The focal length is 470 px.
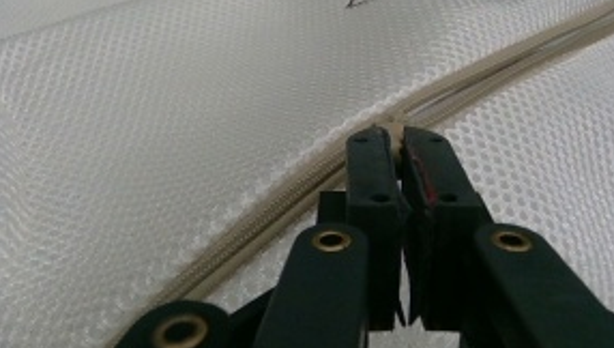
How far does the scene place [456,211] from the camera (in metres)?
0.07

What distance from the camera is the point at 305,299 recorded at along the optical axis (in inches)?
2.48

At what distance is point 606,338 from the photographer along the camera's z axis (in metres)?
0.05

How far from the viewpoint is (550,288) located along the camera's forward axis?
6.0 centimetres

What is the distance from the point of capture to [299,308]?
0.06 meters

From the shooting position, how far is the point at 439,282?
7.7 centimetres
